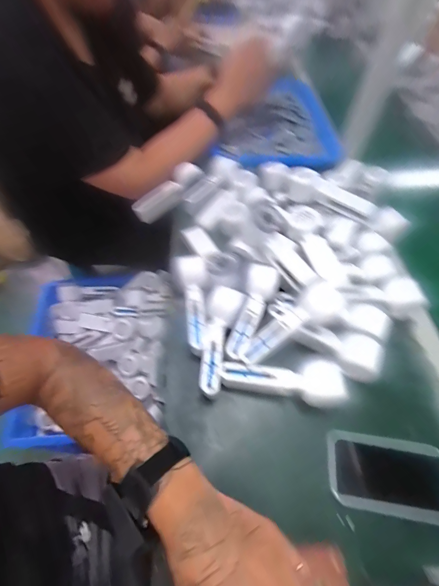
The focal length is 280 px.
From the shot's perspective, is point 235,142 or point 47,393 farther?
point 235,142

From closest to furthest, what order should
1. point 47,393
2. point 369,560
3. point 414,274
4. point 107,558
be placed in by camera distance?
point 47,393
point 369,560
point 107,558
point 414,274

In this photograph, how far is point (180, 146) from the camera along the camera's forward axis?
652 millimetres

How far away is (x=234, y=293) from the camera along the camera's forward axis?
430mm

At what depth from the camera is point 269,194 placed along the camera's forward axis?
0.583m

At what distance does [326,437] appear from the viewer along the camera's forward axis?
0.368 meters

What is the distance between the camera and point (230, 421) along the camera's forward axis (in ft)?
1.275

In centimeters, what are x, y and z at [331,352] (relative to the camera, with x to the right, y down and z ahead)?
(16.2, 8.6, 40.7)

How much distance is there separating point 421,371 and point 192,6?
118.1cm

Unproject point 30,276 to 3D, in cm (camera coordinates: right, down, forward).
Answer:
(-82.7, -7.3, 123.1)

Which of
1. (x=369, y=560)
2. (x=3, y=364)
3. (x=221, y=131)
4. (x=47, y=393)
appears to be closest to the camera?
(x=3, y=364)

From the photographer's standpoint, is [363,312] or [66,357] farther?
[363,312]

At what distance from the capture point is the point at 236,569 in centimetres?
21.4

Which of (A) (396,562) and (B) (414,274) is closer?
(A) (396,562)

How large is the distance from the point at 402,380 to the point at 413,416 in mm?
50

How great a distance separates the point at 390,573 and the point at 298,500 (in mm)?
131

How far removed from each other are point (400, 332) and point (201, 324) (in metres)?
0.311

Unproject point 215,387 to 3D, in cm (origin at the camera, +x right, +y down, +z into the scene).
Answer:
(-0.5, 12.6, 37.5)

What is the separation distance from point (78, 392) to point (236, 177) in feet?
1.572

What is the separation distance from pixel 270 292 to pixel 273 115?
1.779 ft

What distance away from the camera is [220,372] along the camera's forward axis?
1.251 feet

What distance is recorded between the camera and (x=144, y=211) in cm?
59.1

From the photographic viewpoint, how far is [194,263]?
0.460 m
